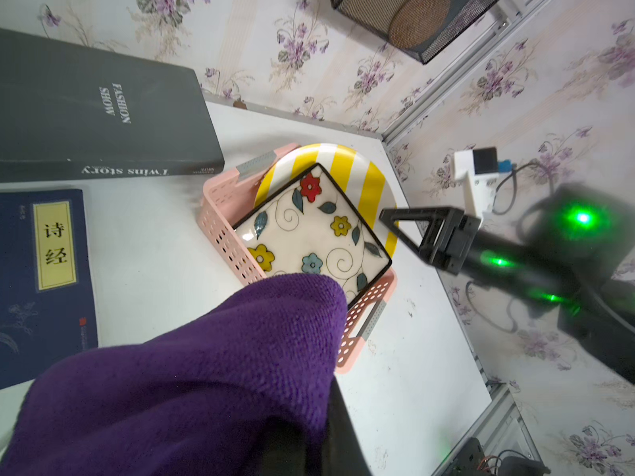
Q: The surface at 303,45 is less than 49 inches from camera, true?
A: Yes
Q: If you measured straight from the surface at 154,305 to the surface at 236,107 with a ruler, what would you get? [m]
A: 0.405 meters
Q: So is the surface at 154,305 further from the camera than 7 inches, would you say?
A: Yes
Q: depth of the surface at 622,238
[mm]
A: 235 millimeters
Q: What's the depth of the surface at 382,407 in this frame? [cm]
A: 45.9 centimeters
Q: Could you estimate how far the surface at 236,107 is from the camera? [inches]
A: 21.8 inches
